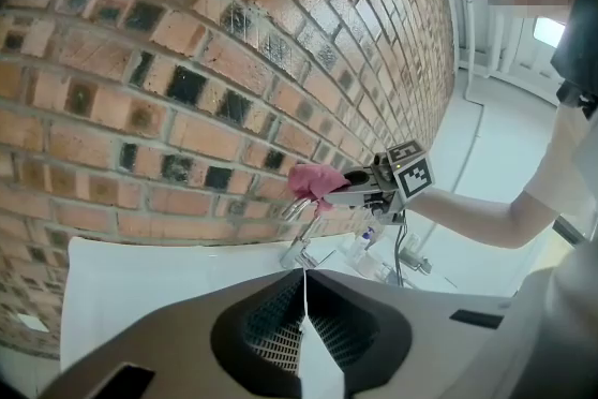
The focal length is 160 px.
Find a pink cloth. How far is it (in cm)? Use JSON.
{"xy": [308, 181], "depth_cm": 29.5}
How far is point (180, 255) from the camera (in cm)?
26.3
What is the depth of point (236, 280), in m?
0.321
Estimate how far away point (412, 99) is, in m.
0.612
